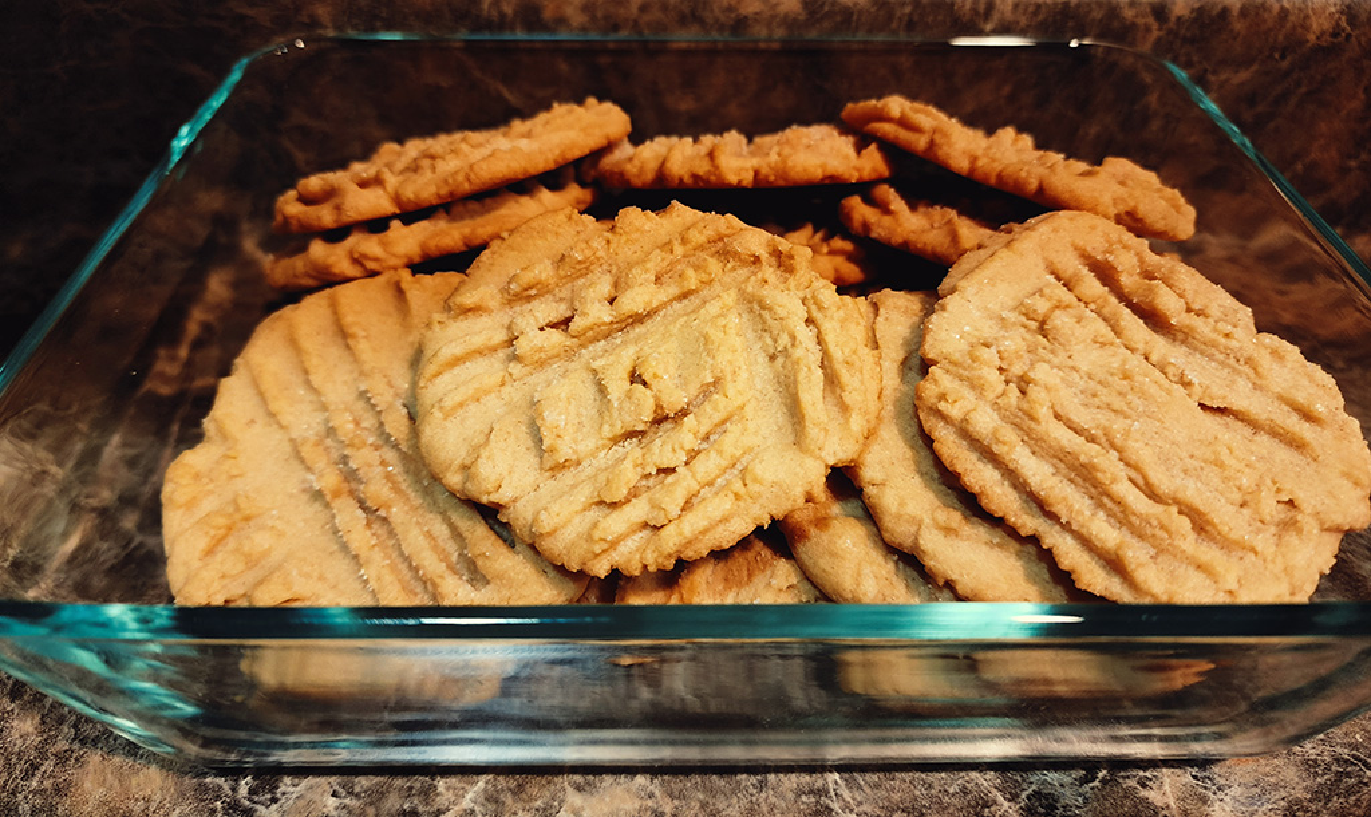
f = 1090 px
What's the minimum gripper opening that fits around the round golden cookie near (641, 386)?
about 73 mm
